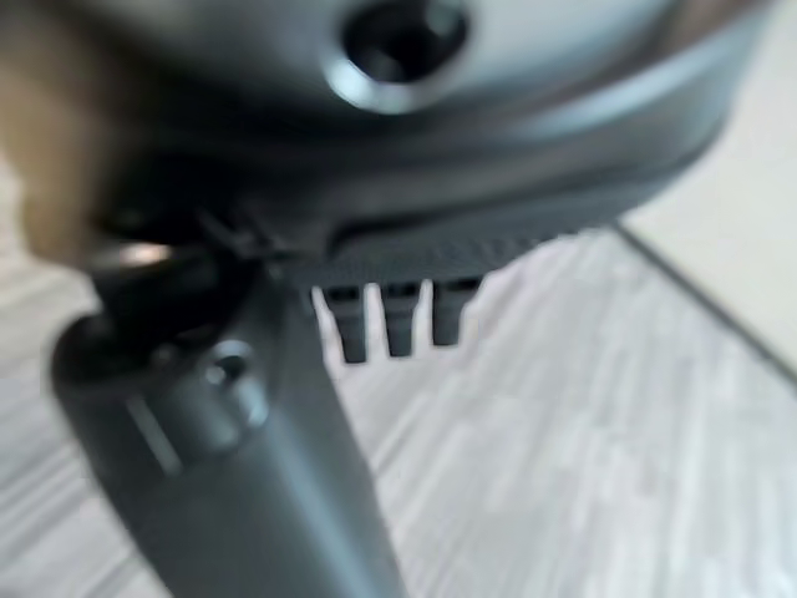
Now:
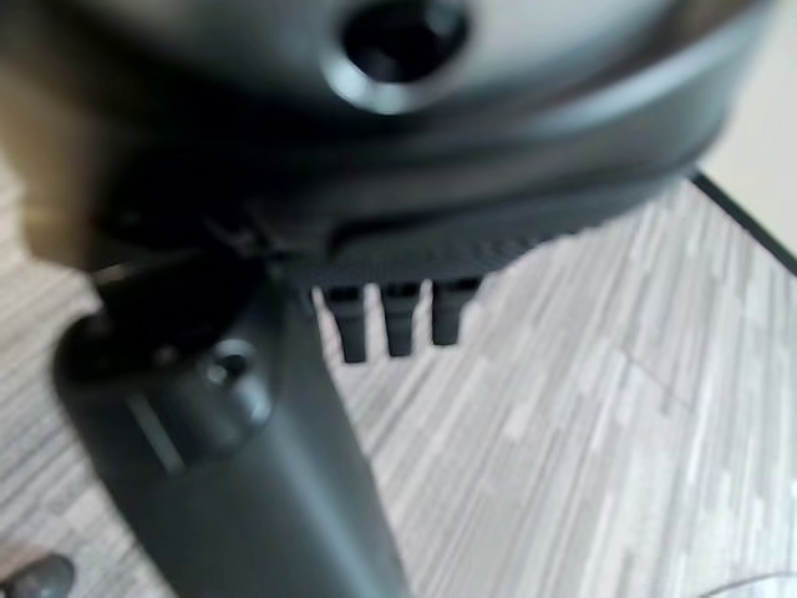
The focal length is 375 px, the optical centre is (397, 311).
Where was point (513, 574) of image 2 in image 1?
out of view
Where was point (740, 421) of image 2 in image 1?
[724, 505]
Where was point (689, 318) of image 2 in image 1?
[667, 395]
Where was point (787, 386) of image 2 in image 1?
[770, 470]
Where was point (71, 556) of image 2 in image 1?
out of view
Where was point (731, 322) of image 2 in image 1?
[710, 401]
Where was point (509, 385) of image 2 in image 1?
[488, 456]
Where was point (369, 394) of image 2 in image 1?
hidden
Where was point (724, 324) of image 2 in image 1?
[702, 403]
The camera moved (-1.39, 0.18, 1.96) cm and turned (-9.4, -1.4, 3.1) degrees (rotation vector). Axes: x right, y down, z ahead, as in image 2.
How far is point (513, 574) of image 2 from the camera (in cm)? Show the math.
Same point in image 1: out of view, so can't triangulate
Depth ≈ 56.3 cm
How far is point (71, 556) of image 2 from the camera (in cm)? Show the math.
Same point in image 1: out of view, so can't triangulate
Depth ≈ 38.6 cm
